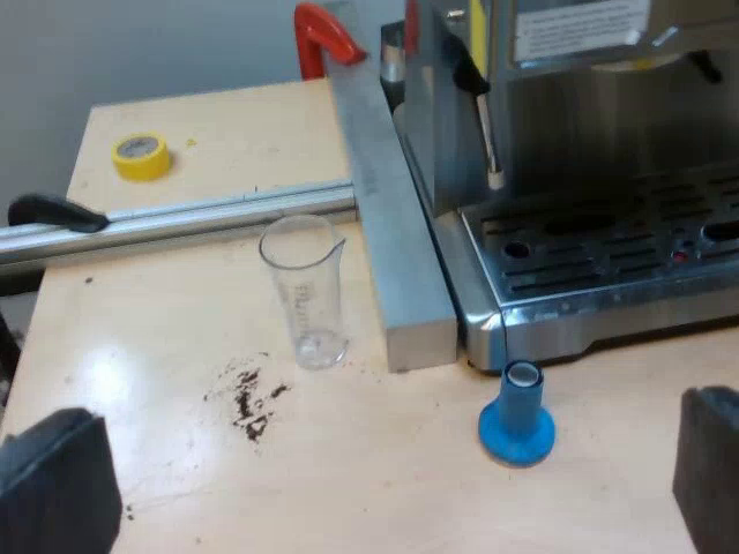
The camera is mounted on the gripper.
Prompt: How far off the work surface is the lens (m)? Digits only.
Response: 0.412

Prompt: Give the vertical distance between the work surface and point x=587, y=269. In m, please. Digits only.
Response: 0.057

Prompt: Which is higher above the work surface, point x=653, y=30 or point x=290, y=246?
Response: point x=653, y=30

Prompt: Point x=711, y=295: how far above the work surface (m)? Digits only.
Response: 0.047

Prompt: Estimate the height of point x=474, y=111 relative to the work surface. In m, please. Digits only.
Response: 0.138

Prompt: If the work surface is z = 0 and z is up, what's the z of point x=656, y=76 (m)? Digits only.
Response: 0.144

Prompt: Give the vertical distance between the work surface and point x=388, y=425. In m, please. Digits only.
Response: 0.000

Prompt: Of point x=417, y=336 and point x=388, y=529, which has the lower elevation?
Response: point x=388, y=529

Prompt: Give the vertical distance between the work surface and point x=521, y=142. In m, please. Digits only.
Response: 0.107

